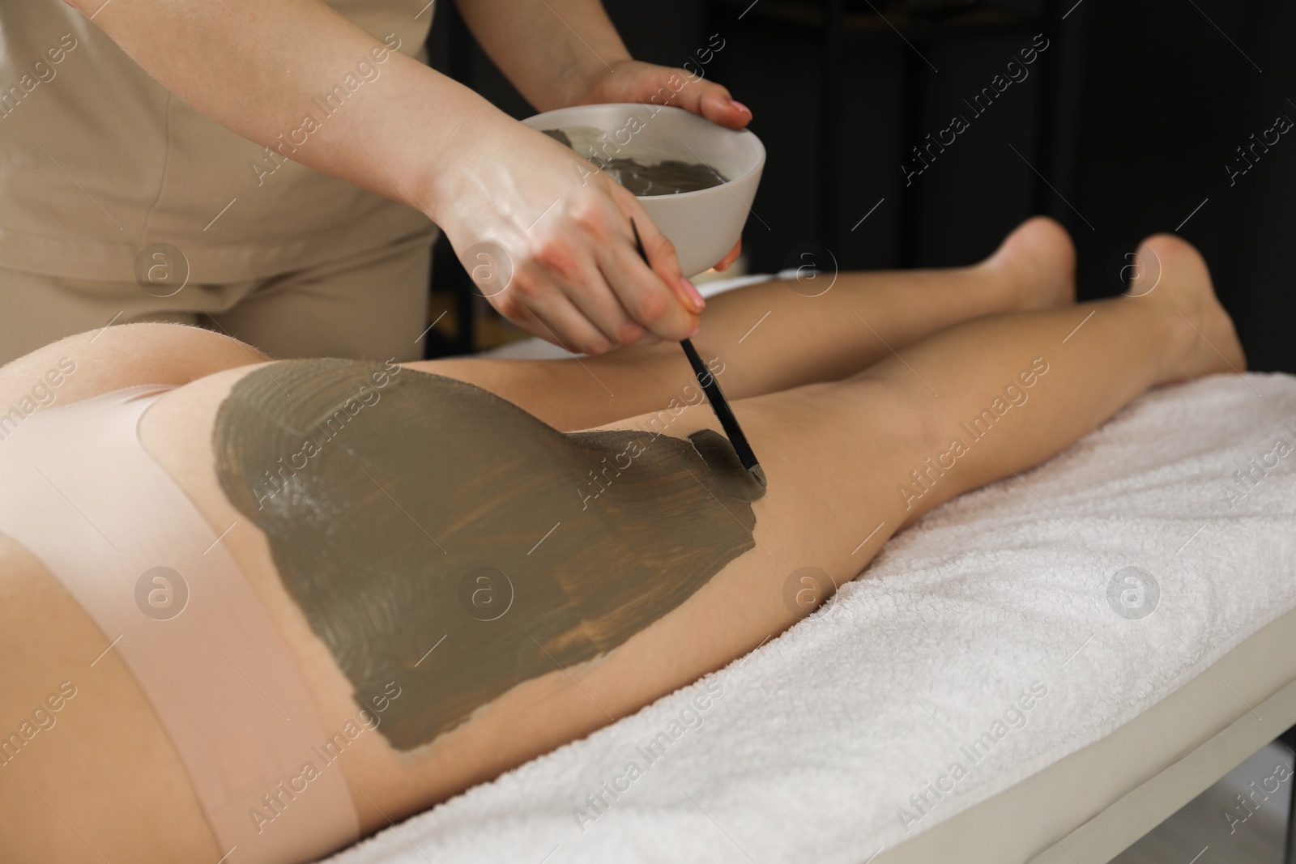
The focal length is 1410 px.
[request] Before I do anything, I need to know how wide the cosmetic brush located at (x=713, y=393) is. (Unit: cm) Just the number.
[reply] 0.8
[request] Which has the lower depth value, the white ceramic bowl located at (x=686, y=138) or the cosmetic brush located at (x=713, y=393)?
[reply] cosmetic brush
